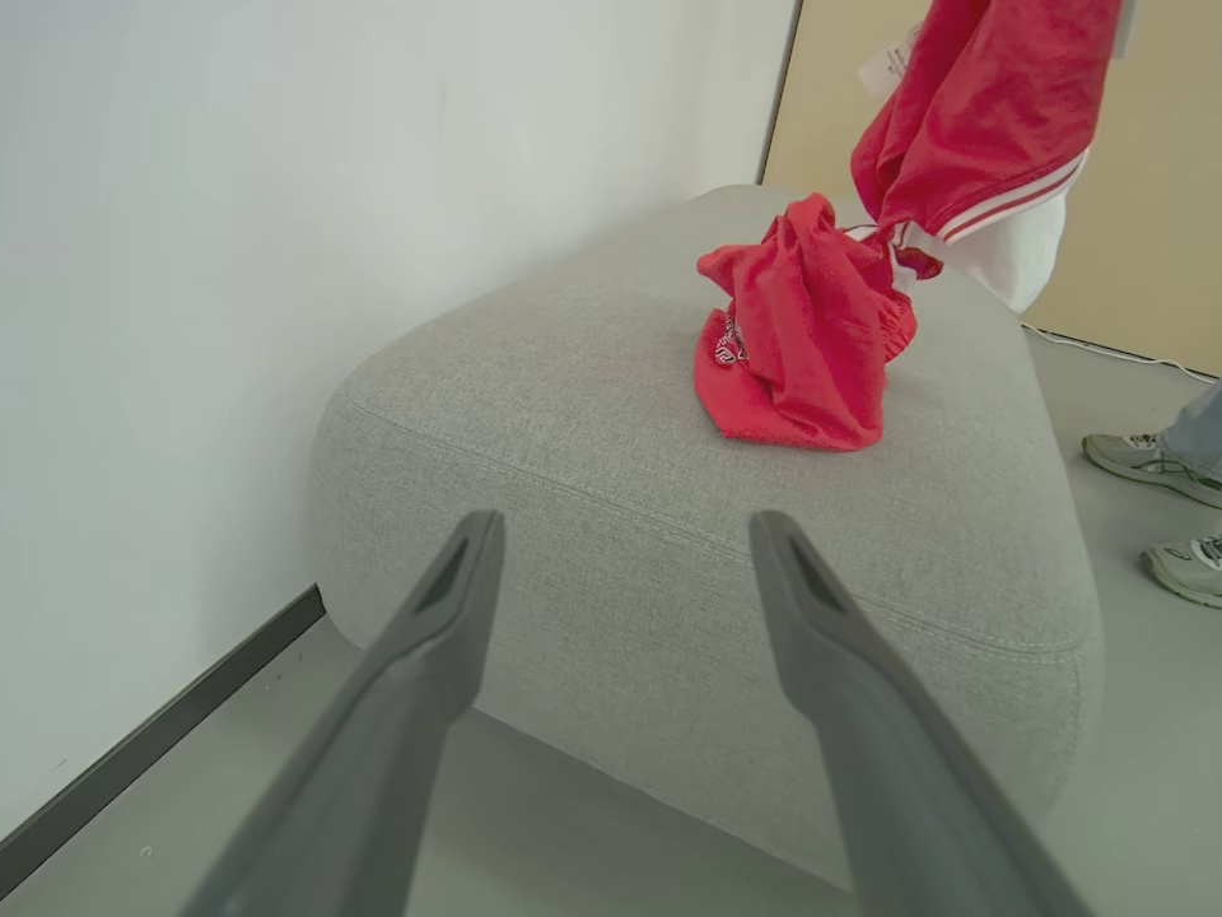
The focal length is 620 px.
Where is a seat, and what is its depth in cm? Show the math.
Location: (614, 433)
Edges: (401, 337), (1103, 681)
Apparent size = √((1103 - 401)² + (681 - 337)²) = 782 px
True size ≈ 49.9 cm
Depth = focal length × true size / apparent size = 620 × 49.9 / 782 = 39.6 cm
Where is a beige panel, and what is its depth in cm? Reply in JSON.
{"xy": [1174, 178], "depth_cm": 136.8}
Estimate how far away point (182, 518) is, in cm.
46.8
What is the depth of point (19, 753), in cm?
40.2
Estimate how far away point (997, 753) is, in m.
0.312
